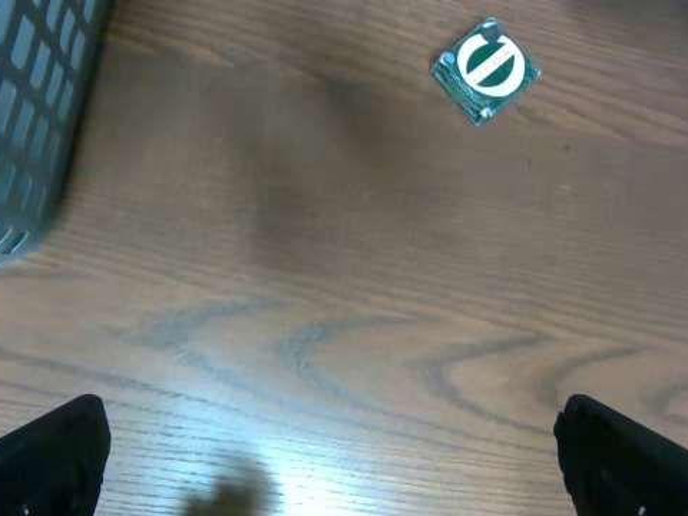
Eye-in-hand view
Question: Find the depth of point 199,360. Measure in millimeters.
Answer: About 340 millimeters.

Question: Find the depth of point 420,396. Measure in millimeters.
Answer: About 359 millimeters.

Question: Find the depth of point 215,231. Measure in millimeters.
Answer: About 354 millimeters.

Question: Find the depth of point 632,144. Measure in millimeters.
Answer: About 414 millimeters.

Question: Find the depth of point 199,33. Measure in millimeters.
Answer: About 373 millimeters.

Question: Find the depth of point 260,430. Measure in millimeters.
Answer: About 340 millimeters.

